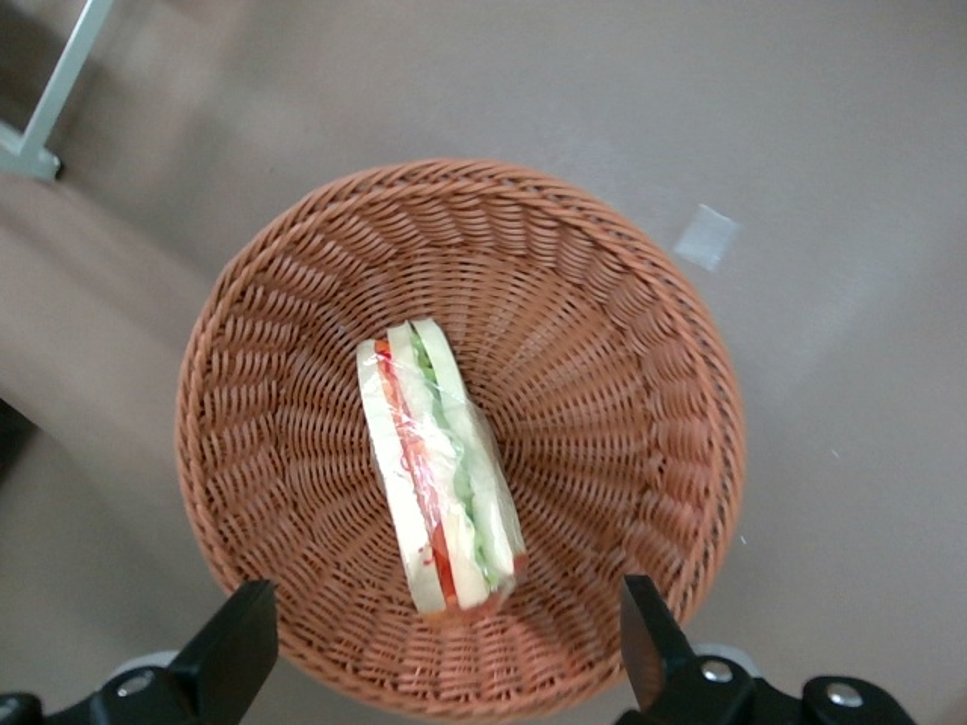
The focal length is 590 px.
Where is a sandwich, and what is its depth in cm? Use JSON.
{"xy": [447, 497], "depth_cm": 25.3}
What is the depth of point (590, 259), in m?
0.299
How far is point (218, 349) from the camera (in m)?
0.312
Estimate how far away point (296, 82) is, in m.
0.339
